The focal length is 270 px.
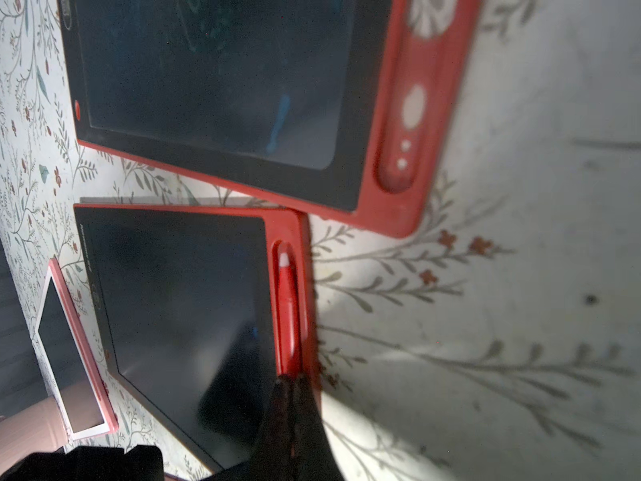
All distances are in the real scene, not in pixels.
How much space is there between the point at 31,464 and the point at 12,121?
349mm

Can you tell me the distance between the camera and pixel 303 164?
0.079m

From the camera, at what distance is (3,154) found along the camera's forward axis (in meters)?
0.325

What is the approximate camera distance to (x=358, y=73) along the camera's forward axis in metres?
0.065

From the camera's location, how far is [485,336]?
6.7 centimetres

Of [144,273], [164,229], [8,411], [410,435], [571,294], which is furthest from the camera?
[8,411]

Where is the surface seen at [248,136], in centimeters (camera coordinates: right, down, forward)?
(-2.4, -3.2, 8.7)

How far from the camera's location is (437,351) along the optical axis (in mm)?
73

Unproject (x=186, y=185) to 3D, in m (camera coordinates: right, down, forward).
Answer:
(-0.062, -0.024, 0.118)

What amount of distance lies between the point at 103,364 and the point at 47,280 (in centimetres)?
14.9

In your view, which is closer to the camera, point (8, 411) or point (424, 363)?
point (424, 363)

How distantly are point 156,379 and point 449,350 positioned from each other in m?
0.186

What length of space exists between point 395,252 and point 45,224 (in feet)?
1.240

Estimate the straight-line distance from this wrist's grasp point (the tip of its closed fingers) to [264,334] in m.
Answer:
0.022

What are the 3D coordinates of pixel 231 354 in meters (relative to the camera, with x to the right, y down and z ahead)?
(-0.041, 0.048, 0.119)

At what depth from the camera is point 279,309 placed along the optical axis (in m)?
0.094

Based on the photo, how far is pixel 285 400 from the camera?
0.266 ft

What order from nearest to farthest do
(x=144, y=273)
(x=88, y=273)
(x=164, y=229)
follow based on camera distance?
1. (x=164, y=229)
2. (x=144, y=273)
3. (x=88, y=273)

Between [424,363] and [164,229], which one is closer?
[424,363]

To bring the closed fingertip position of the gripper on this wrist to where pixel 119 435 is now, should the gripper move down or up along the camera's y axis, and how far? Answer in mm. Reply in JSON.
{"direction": "down", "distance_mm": 138}

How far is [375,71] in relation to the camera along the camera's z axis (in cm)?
6.3

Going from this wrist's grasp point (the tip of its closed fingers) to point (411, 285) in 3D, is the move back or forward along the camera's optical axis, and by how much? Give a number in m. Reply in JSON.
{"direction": "back", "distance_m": 0.023}

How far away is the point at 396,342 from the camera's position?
0.079 meters

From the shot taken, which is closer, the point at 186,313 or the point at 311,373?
the point at 311,373

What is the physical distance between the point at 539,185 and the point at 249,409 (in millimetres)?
127

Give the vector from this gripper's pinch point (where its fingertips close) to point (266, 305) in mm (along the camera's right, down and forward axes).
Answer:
(-12, -27, 4)

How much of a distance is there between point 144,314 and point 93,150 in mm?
107
